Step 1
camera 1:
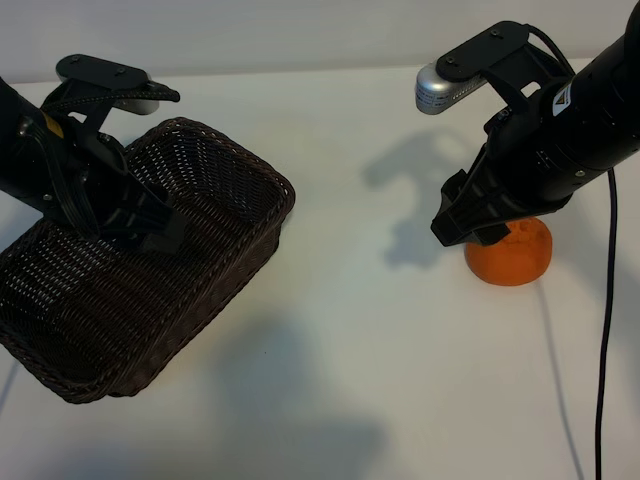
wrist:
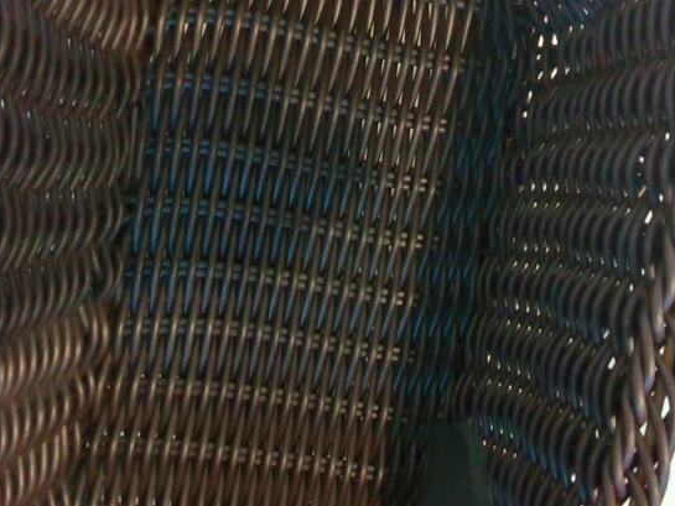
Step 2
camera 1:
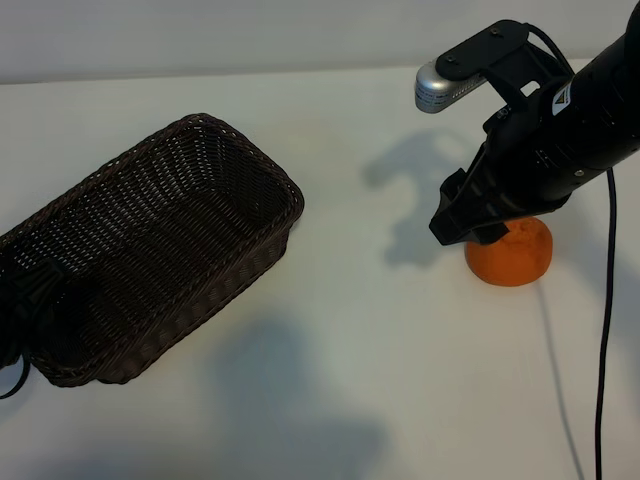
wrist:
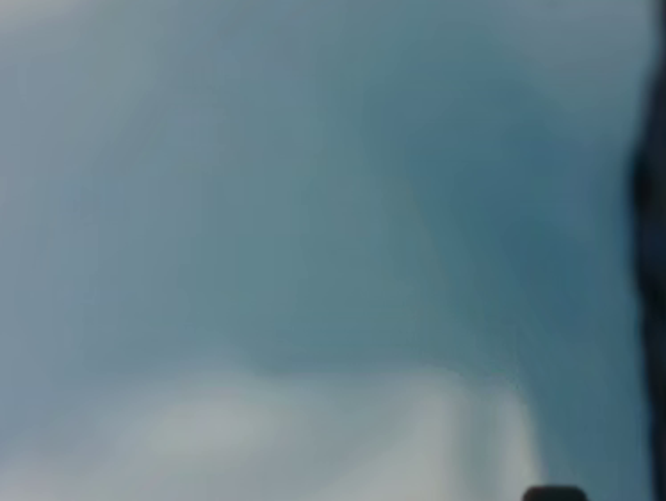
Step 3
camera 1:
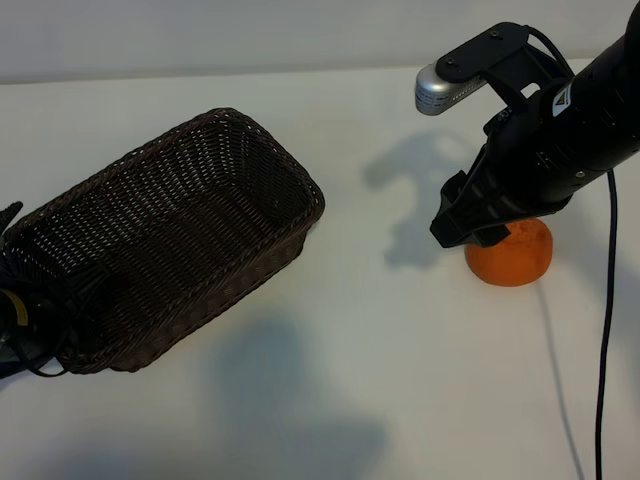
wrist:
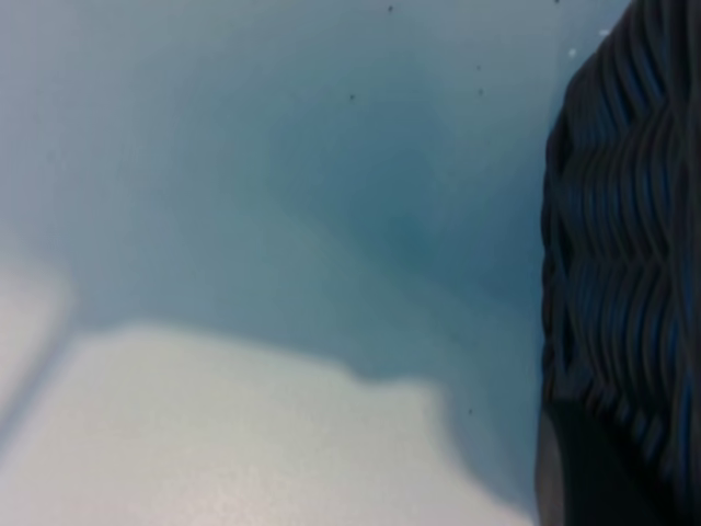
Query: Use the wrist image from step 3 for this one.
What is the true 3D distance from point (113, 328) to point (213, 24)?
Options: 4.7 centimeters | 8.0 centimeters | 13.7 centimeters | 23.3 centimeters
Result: 8.0 centimeters
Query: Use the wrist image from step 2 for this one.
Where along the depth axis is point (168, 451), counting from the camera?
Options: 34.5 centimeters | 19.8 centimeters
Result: 19.8 centimeters
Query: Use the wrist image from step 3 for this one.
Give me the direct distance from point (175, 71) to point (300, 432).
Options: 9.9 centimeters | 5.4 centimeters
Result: 9.9 centimeters
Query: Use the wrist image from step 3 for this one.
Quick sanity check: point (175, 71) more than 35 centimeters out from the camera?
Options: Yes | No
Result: No
